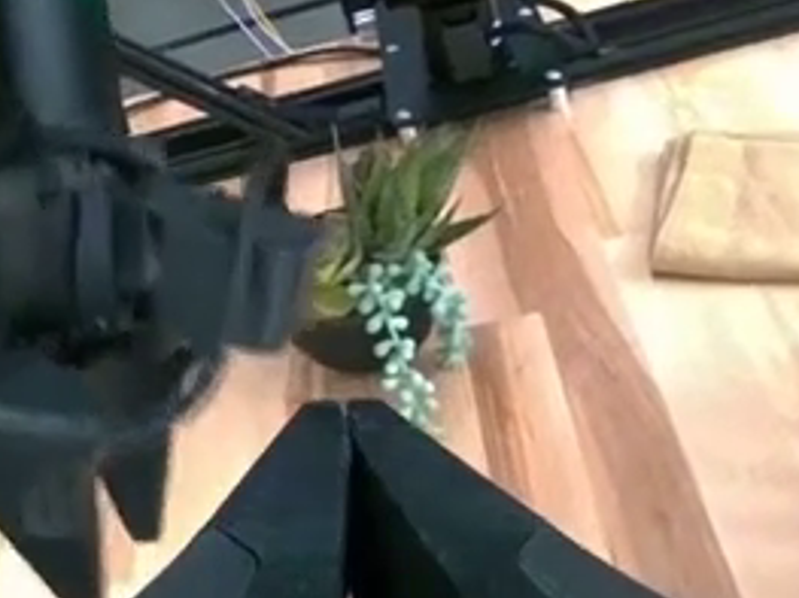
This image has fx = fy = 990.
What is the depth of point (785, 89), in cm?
63.1
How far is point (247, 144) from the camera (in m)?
0.766
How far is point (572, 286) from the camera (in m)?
0.557
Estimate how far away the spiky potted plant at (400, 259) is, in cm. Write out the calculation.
Physical span ≈ 12.9 cm
Endpoints: (374, 372), (431, 133)
Span in pixels = √((431 - 374)² + (372 - 133)²) = 246 px
Depth = focal length × physical span / span in pixels = 990 × 12.9 / 246 = 51.9 cm
